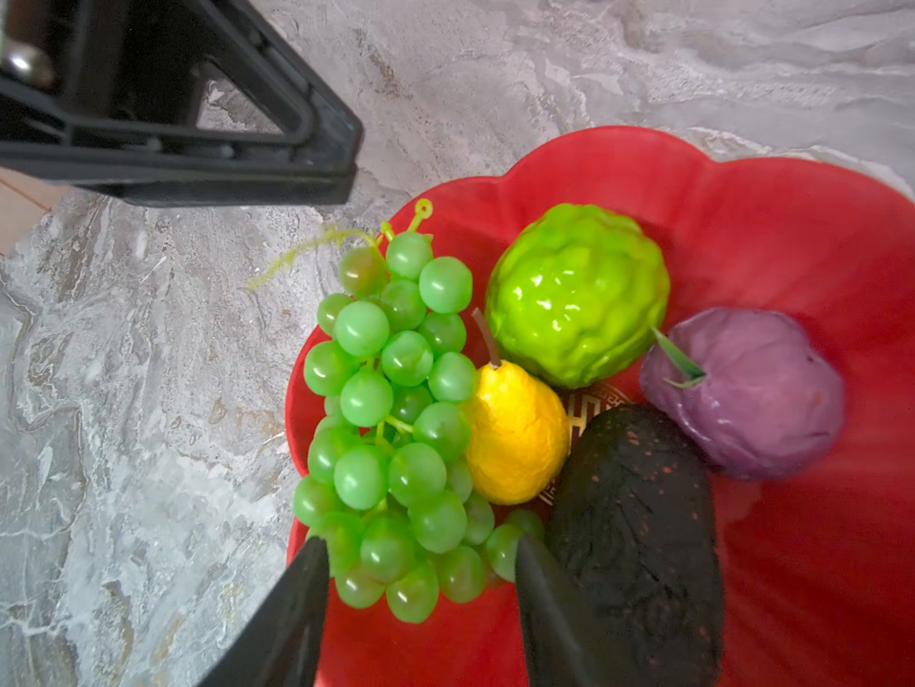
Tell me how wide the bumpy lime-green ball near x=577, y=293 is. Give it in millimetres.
around 62mm
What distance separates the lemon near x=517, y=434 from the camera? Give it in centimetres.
around 13.8cm
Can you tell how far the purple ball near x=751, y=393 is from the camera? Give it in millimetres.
around 120mm
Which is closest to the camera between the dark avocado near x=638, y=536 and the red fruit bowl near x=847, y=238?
the dark avocado
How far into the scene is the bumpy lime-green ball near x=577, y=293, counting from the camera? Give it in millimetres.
around 132mm
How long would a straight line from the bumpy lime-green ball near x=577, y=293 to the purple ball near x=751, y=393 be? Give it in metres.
around 0.060m
